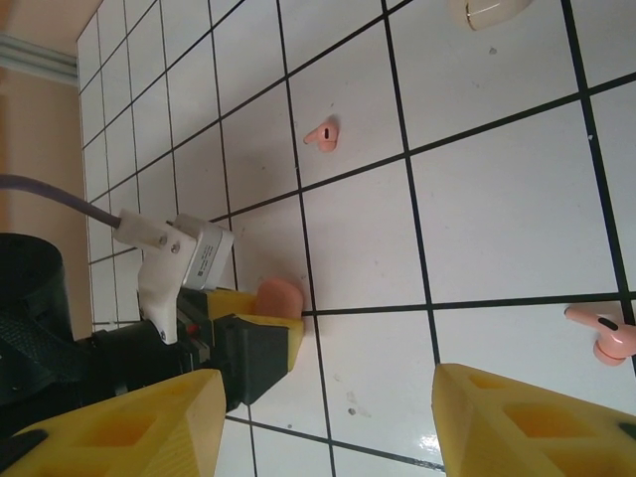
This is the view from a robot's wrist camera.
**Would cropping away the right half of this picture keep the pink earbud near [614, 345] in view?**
no

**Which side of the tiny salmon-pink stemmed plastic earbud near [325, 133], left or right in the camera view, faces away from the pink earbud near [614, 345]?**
left

